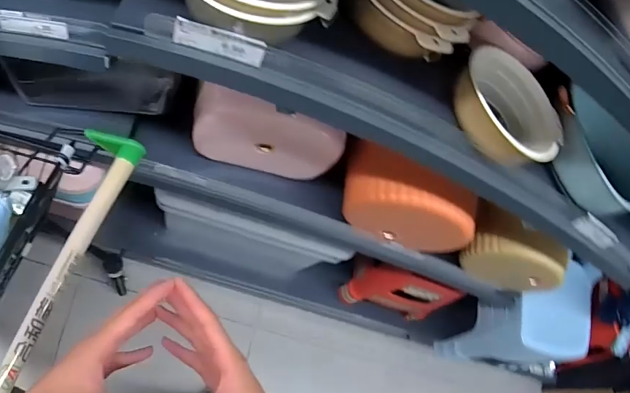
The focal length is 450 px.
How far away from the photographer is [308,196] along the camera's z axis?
0.917 m

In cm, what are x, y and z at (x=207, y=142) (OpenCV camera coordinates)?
(-19.1, -10.1, 80.3)

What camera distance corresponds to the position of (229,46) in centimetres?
49.2

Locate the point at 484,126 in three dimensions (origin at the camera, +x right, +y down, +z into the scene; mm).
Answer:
(235, -99, 583)

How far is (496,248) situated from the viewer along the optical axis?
0.882m

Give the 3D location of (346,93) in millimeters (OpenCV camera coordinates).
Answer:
(43, -128, 555)

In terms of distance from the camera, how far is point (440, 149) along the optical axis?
59.7cm

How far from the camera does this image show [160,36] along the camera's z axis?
486 mm

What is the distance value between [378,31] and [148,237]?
972mm

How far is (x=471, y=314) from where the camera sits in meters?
1.318

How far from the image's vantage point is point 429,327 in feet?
4.735

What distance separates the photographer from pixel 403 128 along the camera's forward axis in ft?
1.890

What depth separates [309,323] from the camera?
1.478 metres
